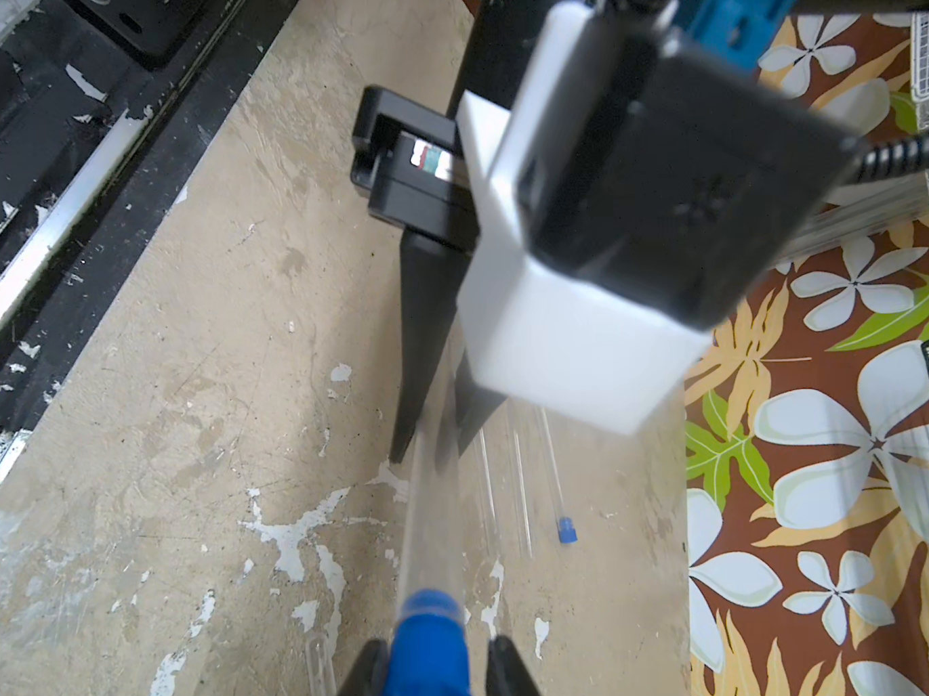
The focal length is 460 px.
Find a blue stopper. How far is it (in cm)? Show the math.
Position in the image: (428, 678)
Endpoints: (389, 660), (467, 660)
Span in pixels = 467 − 389 = 78 px
True span ≈ 1.4 cm
Depth = focal length × true span ÷ span in pixels = 460 × 1.4 ÷ 78 = 8.3 cm
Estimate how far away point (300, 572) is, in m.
0.267
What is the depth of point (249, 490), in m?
0.256
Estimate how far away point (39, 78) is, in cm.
22.2
